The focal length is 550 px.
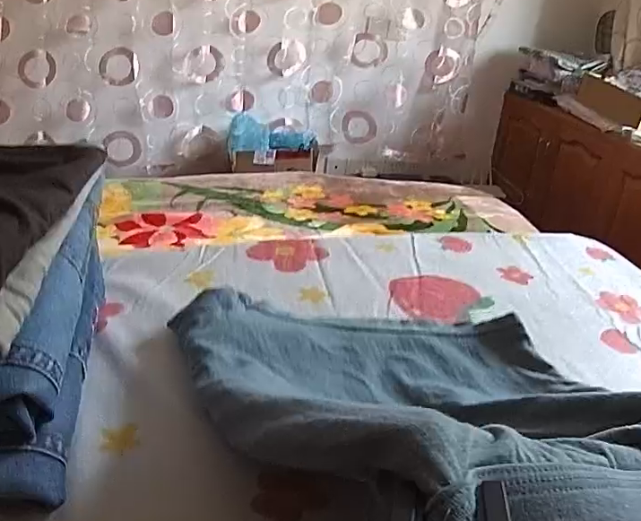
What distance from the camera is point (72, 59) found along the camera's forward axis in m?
1.869

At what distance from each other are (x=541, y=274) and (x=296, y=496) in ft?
1.126

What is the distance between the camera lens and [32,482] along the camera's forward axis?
219mm

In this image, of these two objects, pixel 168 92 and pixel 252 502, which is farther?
pixel 168 92

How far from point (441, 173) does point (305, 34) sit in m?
0.857

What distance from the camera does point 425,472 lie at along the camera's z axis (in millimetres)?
107

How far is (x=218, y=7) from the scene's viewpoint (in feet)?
6.329

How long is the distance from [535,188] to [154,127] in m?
1.531

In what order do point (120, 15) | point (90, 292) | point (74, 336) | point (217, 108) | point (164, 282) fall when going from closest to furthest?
point (74, 336) → point (90, 292) → point (164, 282) → point (120, 15) → point (217, 108)

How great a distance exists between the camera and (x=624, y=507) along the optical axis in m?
0.126

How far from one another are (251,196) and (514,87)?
57.21 inches

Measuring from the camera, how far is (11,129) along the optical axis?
1910mm

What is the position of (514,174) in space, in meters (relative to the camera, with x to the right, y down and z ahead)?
(0.816, -0.392, 2.294)

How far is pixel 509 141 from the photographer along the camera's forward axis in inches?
90.71

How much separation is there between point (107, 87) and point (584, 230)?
6.123ft

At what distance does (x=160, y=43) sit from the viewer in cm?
193.2

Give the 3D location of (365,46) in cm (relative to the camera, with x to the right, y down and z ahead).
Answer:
(13.8, -85.6, 210.2)

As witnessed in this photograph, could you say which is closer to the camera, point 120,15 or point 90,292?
point 90,292

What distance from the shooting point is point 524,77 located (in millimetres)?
2251

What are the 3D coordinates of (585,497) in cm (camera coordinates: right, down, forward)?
(6.9, 6.2, 12.5)

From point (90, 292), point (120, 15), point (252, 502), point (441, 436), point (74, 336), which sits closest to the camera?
point (441, 436)

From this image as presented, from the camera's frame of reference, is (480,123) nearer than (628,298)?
No

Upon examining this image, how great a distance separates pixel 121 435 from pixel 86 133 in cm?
198.8
